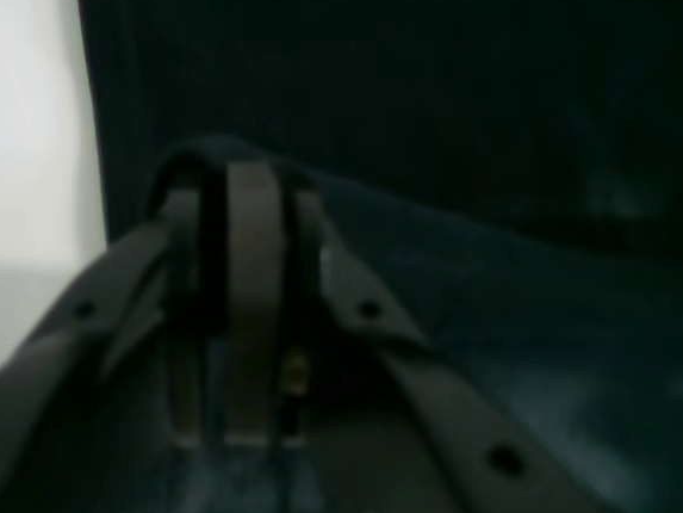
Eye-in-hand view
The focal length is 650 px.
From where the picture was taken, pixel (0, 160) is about 214 millimeters away.
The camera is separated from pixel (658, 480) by 207 millimeters.
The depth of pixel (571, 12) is 250 millimeters.
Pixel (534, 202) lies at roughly 234 millimeters from the camera.
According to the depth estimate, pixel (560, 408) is 208 millimeters from the camera.
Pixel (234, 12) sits 240 millimeters from the camera.
